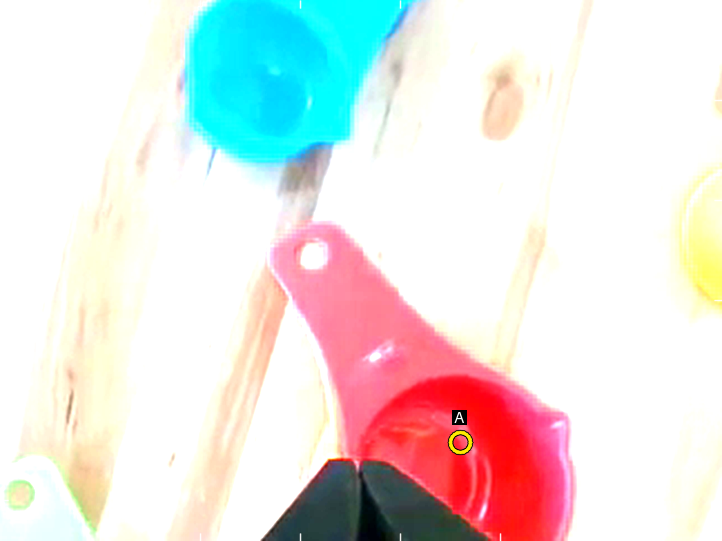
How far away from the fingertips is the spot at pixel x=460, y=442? 17.2 centimetres.
